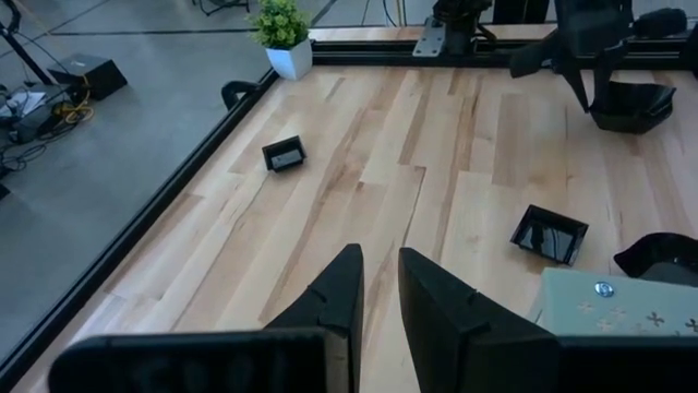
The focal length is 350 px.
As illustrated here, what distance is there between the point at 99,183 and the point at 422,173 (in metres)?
2.268

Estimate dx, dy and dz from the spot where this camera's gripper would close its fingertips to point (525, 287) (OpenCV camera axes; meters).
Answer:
(0.166, 0.070, 0.248)

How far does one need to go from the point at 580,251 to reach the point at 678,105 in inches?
12.60

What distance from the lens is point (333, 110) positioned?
24.78 inches

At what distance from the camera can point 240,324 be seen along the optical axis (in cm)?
38.1

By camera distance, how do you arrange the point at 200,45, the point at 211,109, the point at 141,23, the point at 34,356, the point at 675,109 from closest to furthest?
1. the point at 34,356
2. the point at 675,109
3. the point at 211,109
4. the point at 200,45
5. the point at 141,23

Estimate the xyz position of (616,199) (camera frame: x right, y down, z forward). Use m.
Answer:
(0.311, -0.001, 0.411)

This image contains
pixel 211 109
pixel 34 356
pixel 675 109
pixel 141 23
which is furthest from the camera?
pixel 141 23

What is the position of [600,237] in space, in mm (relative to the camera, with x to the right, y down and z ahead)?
(270, 41, 381)

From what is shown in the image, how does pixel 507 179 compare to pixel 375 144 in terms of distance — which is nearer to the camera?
pixel 507 179

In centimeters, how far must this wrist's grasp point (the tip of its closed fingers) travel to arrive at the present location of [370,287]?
28.7

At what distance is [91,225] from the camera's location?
1859mm

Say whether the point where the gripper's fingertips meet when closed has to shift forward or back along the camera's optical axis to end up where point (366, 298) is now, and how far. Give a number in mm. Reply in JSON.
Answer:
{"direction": "forward", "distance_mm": 269}

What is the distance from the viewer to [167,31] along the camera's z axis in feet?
12.220

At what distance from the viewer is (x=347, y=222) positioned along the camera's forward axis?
1.490 feet

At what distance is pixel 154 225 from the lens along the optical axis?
0.506 m

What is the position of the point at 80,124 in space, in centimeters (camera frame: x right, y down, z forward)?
(-203.5, -55.8, 261.4)

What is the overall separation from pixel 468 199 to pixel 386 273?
0.147 metres

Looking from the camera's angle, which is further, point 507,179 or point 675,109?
point 675,109

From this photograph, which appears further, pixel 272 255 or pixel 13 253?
pixel 13 253

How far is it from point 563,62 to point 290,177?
406mm

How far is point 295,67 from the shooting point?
0.702 meters

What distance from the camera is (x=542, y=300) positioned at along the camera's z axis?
199mm

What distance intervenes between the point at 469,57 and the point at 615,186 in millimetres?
348

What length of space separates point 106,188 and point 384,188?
2.169 metres

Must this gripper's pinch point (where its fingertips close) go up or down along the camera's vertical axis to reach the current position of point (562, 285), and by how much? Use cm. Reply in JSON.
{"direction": "down", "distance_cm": 2.9}

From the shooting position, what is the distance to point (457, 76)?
64.2 cm
